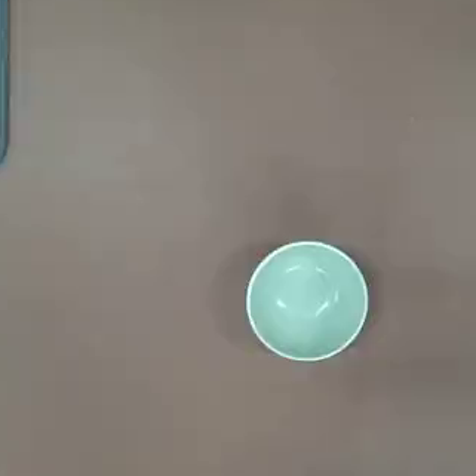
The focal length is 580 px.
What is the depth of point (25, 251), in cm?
61.6
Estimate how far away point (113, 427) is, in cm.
65.4
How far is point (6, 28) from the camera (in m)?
0.572
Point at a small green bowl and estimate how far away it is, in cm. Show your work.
Position in the image: (307, 301)
Edges: (246, 301), (368, 301)
Size in pixels = 368 - 246 = 122 px
Actual size ≈ 12.3 cm
Depth = focal length * actual size / size in pixels = 580 * 12.3 / 122 = 58.5 cm
